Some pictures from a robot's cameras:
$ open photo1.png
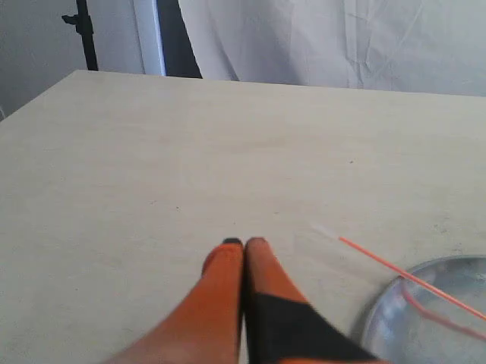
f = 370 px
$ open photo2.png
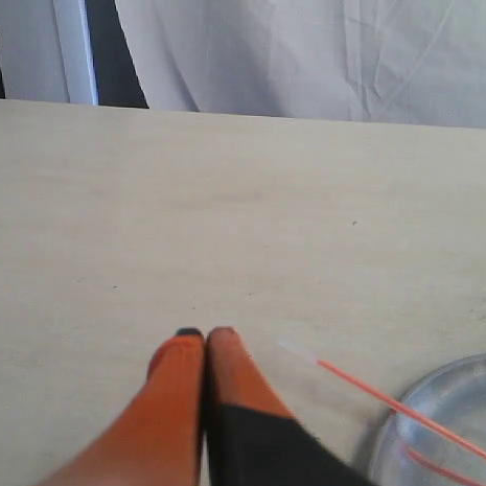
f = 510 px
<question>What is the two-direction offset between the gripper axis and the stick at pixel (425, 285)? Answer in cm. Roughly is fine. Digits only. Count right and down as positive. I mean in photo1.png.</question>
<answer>(15, 13)</answer>
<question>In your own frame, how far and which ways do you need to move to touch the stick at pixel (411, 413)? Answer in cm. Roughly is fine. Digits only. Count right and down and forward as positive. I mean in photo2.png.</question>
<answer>(12, 13, 14)</answer>
